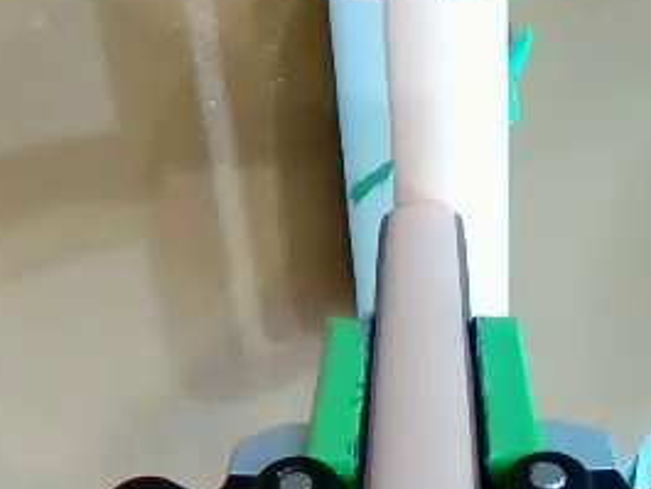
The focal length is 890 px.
Find the difference in distance from the camera, the spot at (620,328) versus the spot at (372,477). I need it in mm. Answer in JSON.

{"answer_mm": 316}

the depth at the spot at (487,406) (mm)? Answer in JSON.

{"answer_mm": 120}

Is the spot at (448,156) or is the spot at (598,168) the farther one from the camera? Answer in JSON.

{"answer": "spot at (598,168)"}

what's the real distance the spot at (620,328) to the spot at (448,156)
I need it in mm. Answer in JSON.

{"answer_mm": 302}

What's the length of the vector from the spot at (431,47) to the spot at (487,406) (mm)? Answer in JSON.

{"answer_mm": 63}

how far apart the spot at (598,168) and the spot at (431,158)
I need it in mm. Answer in JSON.

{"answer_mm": 221}

Could you estimate how far the spot at (431,47) is from the camera (mm)? Answer in JSON.

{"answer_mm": 149}

